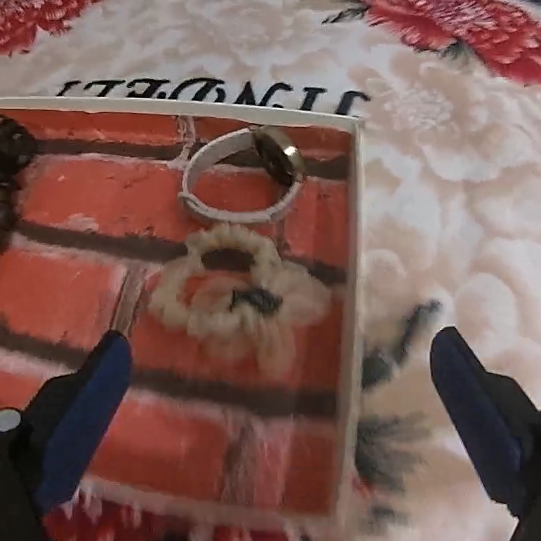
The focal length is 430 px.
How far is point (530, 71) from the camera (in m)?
0.38
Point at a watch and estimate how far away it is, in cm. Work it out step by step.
Location: (275, 149)
Edges: (186, 168), (302, 179)
Apparent size = sqrt((302 - 186)**2 + (179 - 168)**2) = 117 px
Physical size ~ 6.9 cm
Distance = focal length * physical size / apparent size = 430 * 6.9 / 117 = 25.4 cm
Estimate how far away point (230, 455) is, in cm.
17.8
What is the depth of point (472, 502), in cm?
15.9
